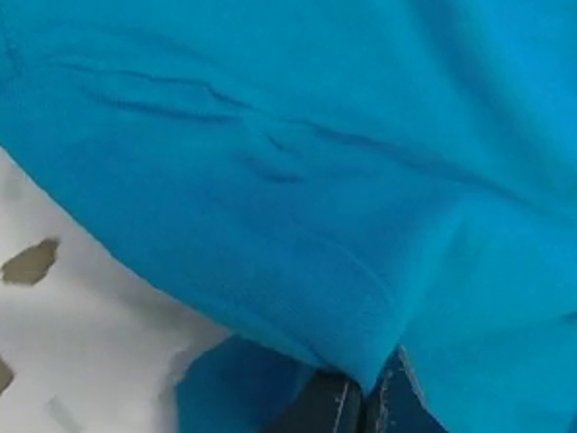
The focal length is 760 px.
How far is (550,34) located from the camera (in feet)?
0.673

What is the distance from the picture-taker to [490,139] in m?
0.202

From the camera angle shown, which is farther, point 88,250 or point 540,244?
point 540,244

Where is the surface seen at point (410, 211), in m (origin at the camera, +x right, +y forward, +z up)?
(0.031, 0.190, 0.001)

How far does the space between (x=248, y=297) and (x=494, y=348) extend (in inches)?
3.40

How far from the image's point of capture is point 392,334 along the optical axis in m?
0.160

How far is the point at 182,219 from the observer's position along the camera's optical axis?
17.4 cm

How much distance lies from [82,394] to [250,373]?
1.49 inches

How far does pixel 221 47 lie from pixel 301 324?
0.068 metres

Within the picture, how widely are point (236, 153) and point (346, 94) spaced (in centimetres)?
3.1

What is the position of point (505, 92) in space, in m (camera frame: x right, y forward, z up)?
(0.058, 0.197, 0.033)

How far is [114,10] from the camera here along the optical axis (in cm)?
17.3

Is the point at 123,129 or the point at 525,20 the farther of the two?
the point at 525,20

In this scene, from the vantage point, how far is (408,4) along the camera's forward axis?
189 millimetres

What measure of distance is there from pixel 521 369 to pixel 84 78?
0.469 ft

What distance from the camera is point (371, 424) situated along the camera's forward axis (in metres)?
0.100

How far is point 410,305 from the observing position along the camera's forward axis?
0.598ft

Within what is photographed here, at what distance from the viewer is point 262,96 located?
0.185 meters

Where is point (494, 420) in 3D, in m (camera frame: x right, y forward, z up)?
(0.061, 0.218, -0.061)

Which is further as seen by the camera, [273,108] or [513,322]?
[513,322]

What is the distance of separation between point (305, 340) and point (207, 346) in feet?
0.148
